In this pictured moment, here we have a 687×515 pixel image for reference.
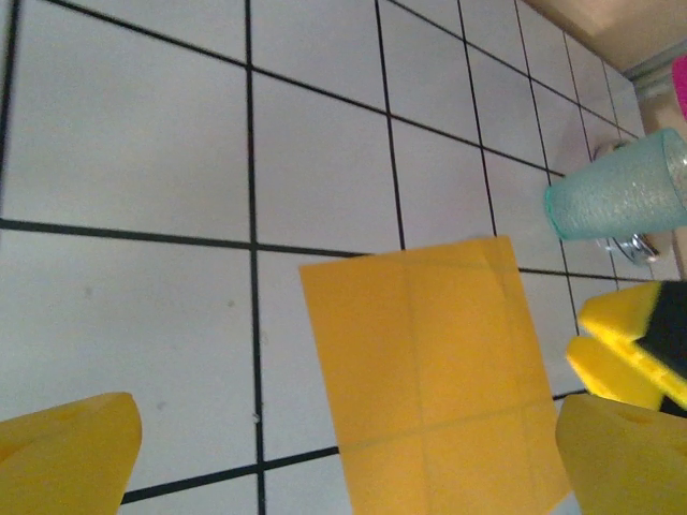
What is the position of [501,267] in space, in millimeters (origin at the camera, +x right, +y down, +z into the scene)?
(121, 6, 321)

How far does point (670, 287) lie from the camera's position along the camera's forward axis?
199mm

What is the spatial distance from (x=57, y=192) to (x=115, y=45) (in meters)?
0.07

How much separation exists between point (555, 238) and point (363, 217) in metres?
0.22

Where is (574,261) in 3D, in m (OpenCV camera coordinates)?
(0.217, 0.001, 0.392)

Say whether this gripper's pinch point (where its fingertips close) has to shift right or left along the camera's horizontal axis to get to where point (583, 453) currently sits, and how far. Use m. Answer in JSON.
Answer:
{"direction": "right", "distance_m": 0.047}

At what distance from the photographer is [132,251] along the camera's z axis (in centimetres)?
17.4

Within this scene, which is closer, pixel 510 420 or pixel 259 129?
pixel 259 129

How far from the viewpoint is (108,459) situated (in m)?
0.08

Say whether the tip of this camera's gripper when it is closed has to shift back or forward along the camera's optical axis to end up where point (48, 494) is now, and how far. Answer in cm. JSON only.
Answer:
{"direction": "back", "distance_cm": 2.7}

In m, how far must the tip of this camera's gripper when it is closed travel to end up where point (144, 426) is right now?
0.11

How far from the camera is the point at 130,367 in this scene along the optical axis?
0.539ft

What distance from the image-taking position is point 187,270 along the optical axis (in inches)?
7.29

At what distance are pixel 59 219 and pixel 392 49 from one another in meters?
0.24

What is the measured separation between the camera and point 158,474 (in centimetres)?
16.2

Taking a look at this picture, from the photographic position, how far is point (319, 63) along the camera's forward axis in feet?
0.85

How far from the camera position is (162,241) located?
0.18 m

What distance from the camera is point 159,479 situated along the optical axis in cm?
16.2

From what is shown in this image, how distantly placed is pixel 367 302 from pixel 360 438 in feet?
0.23

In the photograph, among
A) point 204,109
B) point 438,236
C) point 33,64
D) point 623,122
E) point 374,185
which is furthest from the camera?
point 623,122

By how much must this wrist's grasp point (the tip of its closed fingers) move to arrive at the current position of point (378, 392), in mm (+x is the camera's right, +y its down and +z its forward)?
(19, 37, 136)

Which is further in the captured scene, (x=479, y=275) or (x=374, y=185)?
(x=479, y=275)

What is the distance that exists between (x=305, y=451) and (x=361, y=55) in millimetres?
243

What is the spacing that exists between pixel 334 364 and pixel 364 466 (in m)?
0.05

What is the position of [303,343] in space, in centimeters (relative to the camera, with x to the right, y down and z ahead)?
(-1.9, 4.1, 21.0)

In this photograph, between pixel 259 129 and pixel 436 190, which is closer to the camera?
pixel 259 129

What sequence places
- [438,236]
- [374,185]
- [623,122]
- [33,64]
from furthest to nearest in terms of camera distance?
[623,122] → [438,236] → [374,185] → [33,64]
